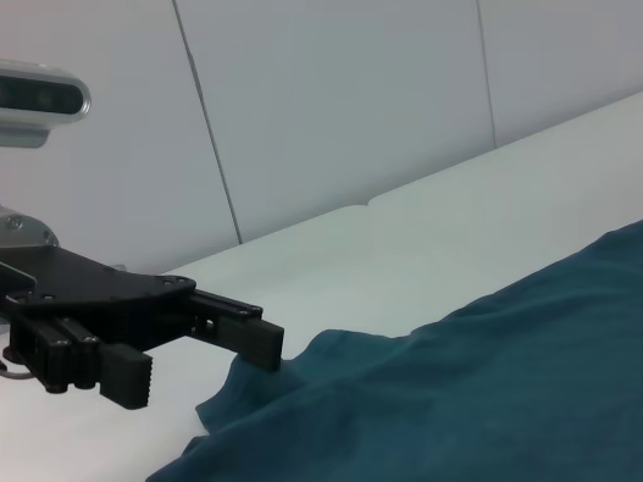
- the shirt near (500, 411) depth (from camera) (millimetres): 485
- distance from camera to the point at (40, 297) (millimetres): 356
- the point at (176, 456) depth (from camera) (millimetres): 527
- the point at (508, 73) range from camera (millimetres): 1009
